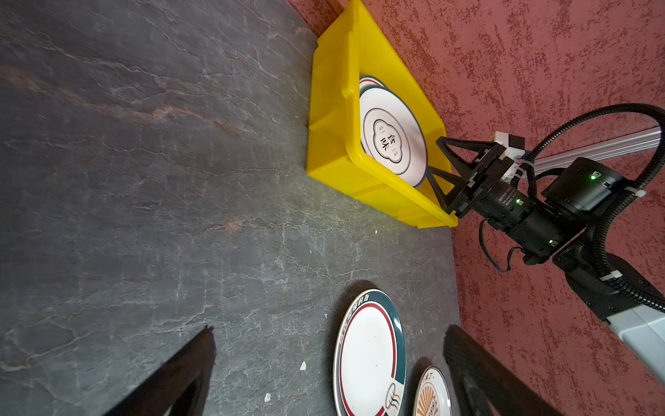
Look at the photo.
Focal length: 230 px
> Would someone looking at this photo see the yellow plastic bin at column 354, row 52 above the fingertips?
Yes.
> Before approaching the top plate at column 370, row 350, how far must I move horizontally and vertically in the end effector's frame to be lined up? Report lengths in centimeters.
Shift 6.1 cm right and 25.1 cm down.
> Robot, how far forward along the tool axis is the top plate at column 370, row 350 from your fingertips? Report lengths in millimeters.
160 mm ahead.
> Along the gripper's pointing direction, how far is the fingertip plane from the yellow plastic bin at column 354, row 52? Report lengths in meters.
The yellow plastic bin at column 354, row 52 is 0.281 m ahead.
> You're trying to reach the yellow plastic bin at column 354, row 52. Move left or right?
Confirmed: right.
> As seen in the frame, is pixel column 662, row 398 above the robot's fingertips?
No.
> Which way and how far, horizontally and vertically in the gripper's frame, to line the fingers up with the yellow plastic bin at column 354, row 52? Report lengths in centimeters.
Go 3.1 cm right and 11.7 cm up.
